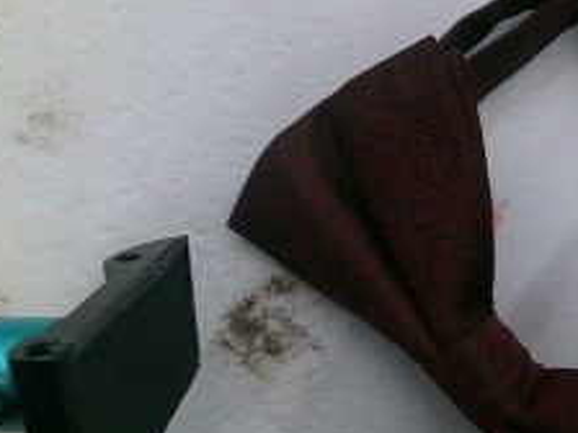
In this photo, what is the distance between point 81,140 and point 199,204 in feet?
0.111

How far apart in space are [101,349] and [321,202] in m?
0.043

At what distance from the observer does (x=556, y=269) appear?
0.117 meters

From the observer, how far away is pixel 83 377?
0.066 meters

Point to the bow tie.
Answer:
(424,269)

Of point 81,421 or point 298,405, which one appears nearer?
point 81,421

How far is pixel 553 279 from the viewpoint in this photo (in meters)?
0.116

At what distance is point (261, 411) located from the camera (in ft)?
0.402

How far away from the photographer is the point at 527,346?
0.115 metres

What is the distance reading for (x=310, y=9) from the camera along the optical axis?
0.454 feet

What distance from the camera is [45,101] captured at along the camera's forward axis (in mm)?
146

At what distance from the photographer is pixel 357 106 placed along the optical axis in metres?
0.092

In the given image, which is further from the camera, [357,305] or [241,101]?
[241,101]

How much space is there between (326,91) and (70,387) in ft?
0.299

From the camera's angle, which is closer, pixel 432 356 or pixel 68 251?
pixel 432 356

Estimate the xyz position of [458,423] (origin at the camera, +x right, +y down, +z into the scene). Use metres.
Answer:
(0.036, 0.045, 0.114)

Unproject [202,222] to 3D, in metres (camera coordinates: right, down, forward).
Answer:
(-0.019, 0.002, 0.133)

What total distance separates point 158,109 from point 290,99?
0.032 m
